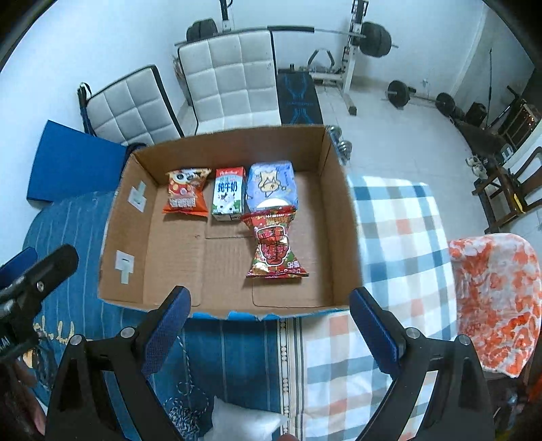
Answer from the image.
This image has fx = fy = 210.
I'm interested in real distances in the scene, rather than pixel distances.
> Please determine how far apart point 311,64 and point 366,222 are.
1914 mm
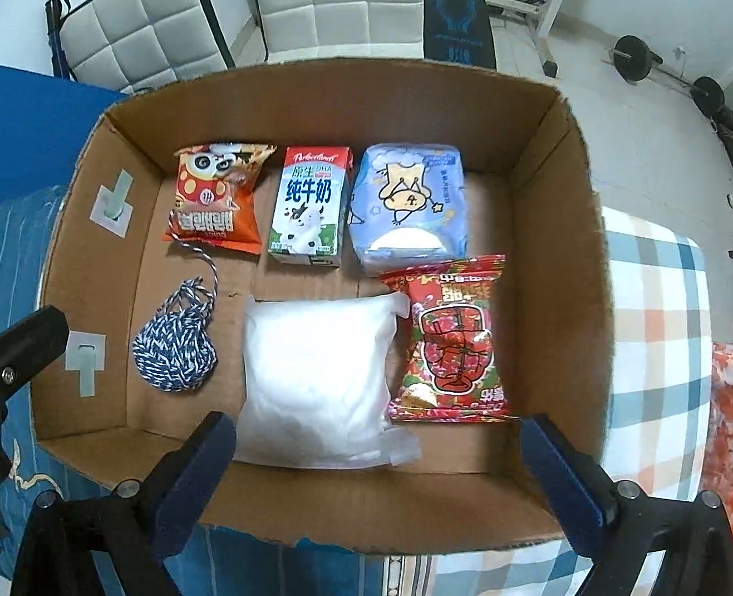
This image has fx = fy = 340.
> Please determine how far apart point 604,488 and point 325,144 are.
271 mm
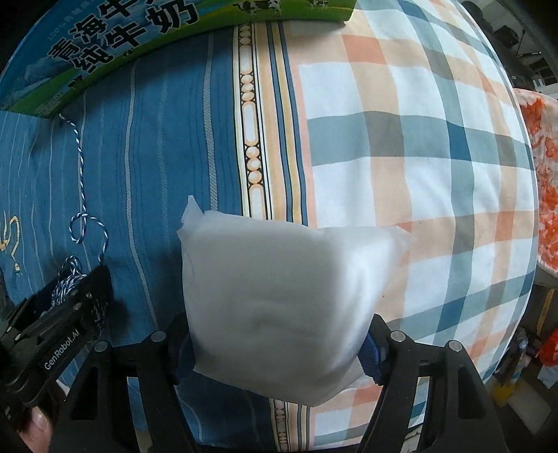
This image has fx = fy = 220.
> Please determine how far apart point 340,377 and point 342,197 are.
105 mm
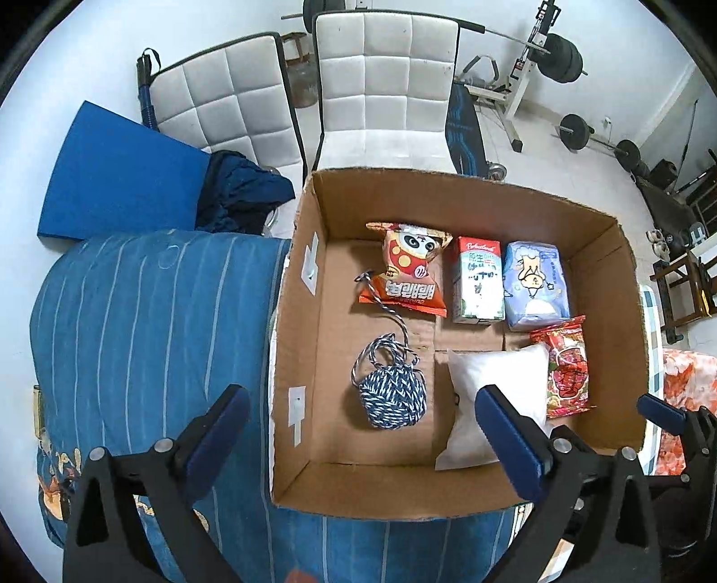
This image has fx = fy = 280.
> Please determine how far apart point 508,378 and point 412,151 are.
773 mm
